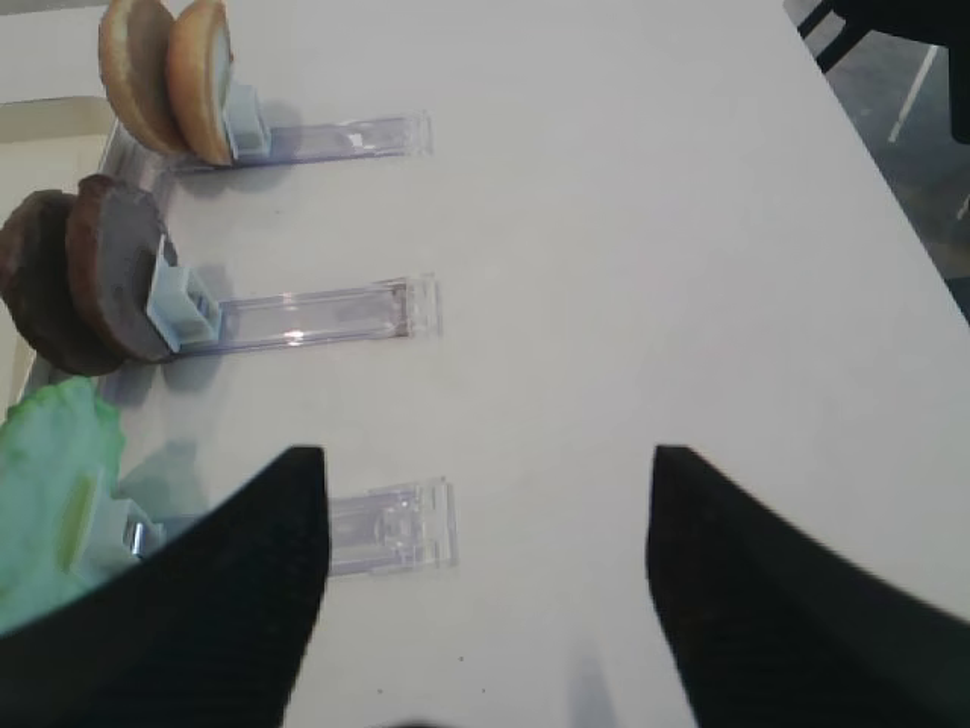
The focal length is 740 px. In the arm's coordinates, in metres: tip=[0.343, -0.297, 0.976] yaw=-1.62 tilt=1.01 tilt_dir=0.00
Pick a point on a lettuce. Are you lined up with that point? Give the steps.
Lettuce: pixel (53, 472)
Where the gripper would land if lowered straight down: (519, 717)
Gap right in the image ≈ -0.172 m
Gap up in the image ≈ 0.074 m
Image right, in the arm's axes = (cos(yaw), sin(yaw)) = (cos(-1.62), sin(-1.62)) = (-0.049, -0.999)
Image up, in the arm's axes = (-sin(yaw), cos(yaw)) = (0.999, -0.049)
Move = gap right × image right + gap up × image up = -0.172 × (-0.049, -0.999) + 0.074 × (0.999, -0.049) = (0.082, 0.168) m
New position = tip + move = (0.343, -0.297) + (0.082, 0.168) = (0.425, -0.129) m
Distance to move = √(0.082² + 0.168²) = 0.187 m
Lined up (within 0.02 m)? 0.187 ≥ 0.02, so no
